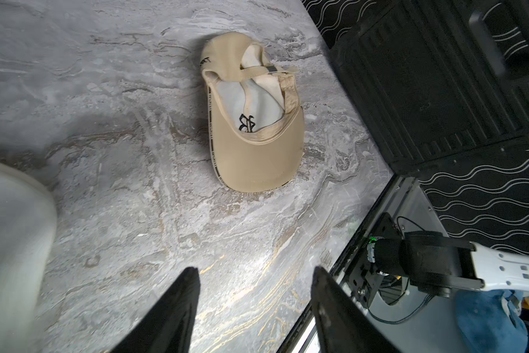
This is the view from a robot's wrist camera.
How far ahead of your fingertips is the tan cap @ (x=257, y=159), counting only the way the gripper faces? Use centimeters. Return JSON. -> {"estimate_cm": 23.6}
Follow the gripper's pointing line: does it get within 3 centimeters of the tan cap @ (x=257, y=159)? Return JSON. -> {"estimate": false}
